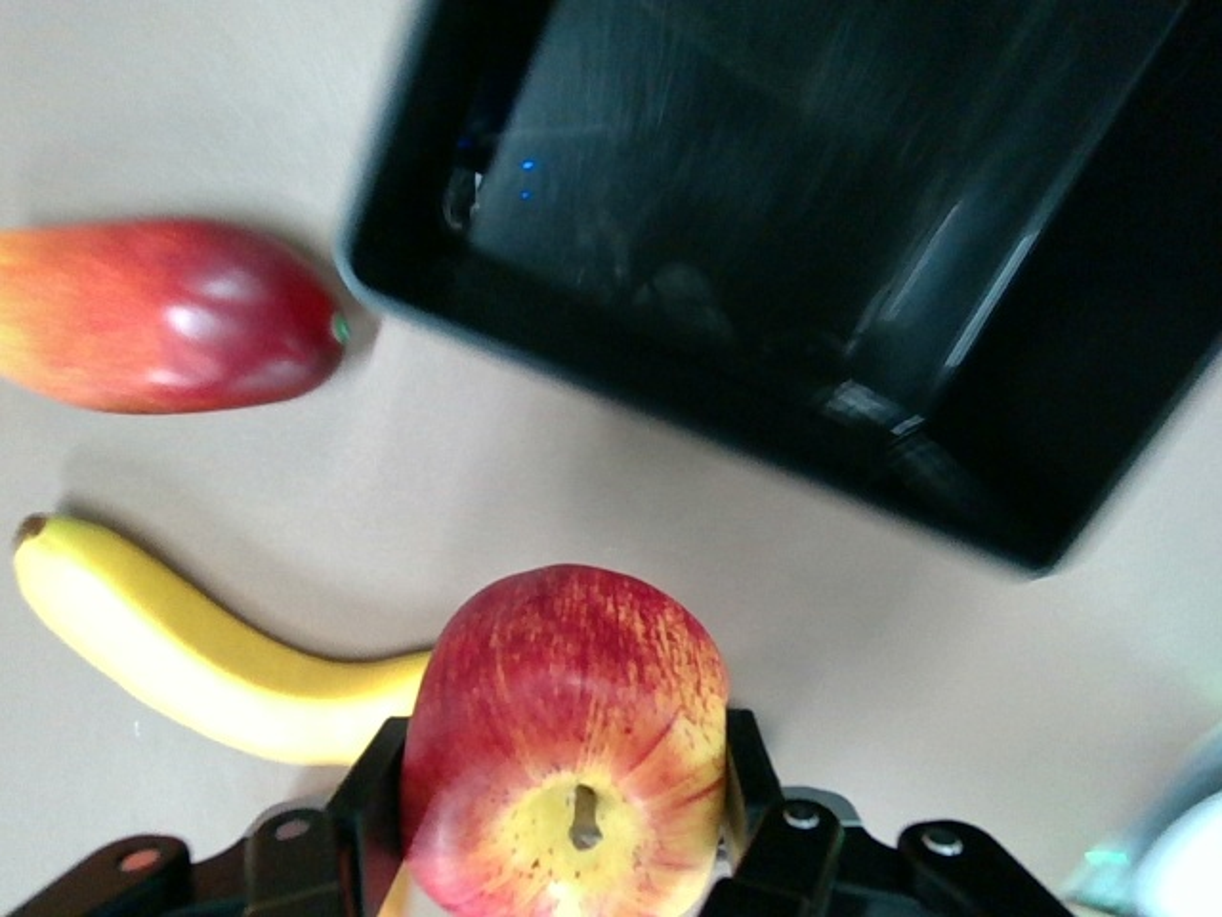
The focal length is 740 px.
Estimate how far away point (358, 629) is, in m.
0.340
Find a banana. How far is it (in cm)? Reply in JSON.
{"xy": [277, 702], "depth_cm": 31.4}
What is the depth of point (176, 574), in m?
0.320
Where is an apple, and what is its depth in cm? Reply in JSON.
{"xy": [562, 793], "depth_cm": 13.4}
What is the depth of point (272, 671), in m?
0.322
